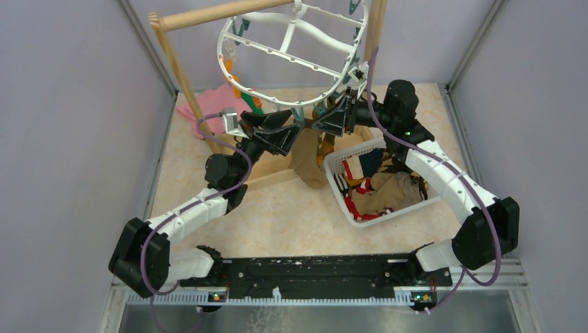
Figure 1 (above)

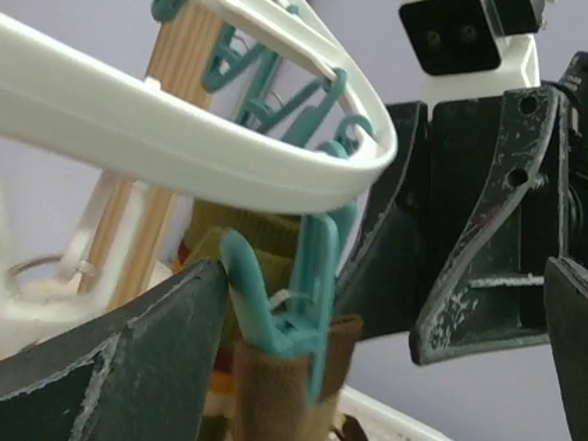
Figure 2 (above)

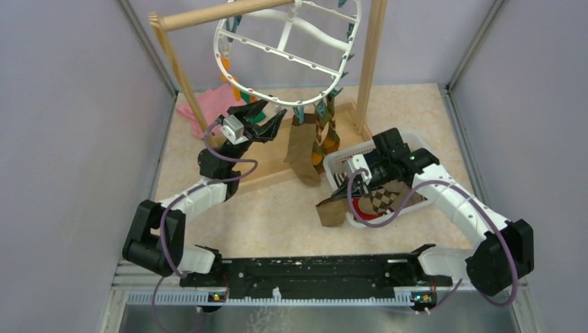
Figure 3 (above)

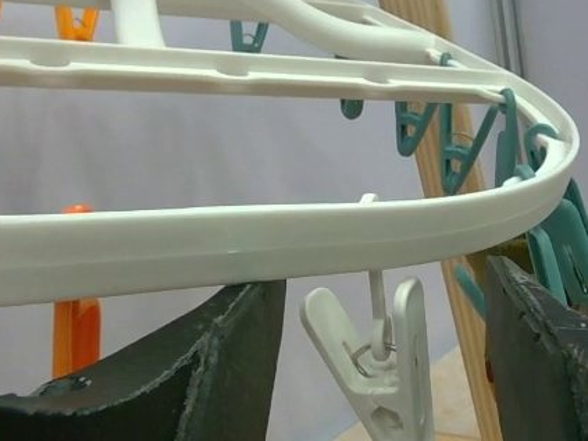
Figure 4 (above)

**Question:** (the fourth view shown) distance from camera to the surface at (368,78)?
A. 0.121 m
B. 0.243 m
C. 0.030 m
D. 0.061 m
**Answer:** B. 0.243 m

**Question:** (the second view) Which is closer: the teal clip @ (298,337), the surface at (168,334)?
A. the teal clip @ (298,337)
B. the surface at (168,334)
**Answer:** B. the surface at (168,334)

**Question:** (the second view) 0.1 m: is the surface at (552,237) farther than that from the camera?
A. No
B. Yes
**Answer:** B. Yes

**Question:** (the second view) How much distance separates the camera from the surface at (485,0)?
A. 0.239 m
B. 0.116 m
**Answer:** A. 0.239 m

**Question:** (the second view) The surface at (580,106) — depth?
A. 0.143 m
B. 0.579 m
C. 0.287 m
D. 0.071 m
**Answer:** C. 0.287 m

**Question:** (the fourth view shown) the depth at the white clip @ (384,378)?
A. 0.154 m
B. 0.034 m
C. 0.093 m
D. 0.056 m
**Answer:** A. 0.154 m

